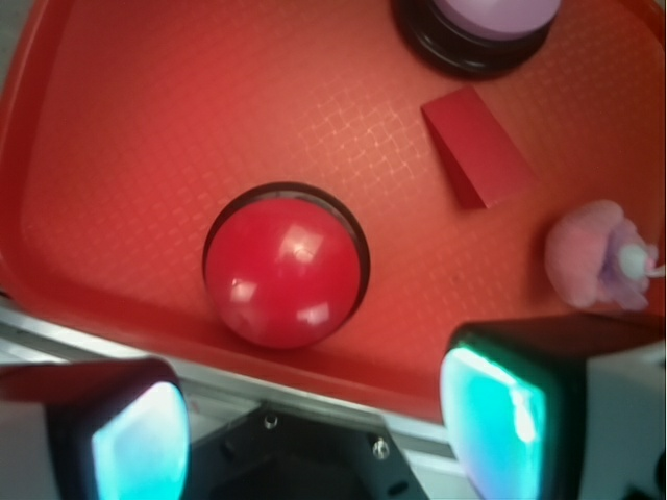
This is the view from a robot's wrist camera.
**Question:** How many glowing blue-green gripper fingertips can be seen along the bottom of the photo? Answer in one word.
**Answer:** Two

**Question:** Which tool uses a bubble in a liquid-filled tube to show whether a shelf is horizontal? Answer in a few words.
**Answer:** A spirit level

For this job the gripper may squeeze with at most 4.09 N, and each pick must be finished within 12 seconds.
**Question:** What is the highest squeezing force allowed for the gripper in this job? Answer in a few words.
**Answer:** 4.09 N

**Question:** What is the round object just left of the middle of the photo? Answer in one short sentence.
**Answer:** It is a shiny red domed push button with a black rim.

**Question:** how far away is the surface at (x=429, y=193) from the camera in this shot
**Answer:** I'd estimate 18.1 centimetres.

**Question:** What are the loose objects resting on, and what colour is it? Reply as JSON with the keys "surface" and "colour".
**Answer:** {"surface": "tray", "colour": "orange-red"}

**Question:** Which is the closer of the two, the red button at pixel (x=282, y=269) or the surface at (x=78, y=142)?
**Answer:** That would be the red button at pixel (x=282, y=269).

